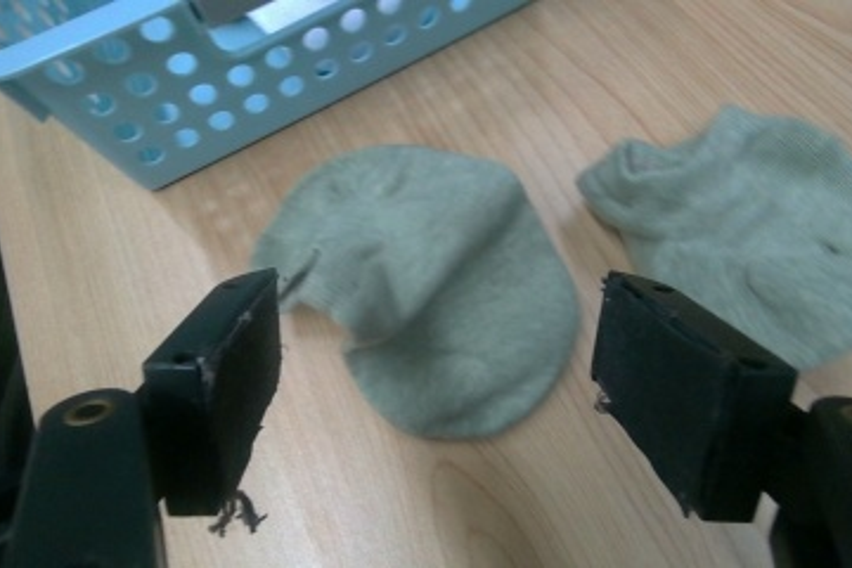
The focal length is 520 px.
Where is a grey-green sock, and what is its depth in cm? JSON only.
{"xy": [403, 242], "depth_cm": 15.6}
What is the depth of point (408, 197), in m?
0.17
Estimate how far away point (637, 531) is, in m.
0.15
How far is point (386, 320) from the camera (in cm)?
15.0
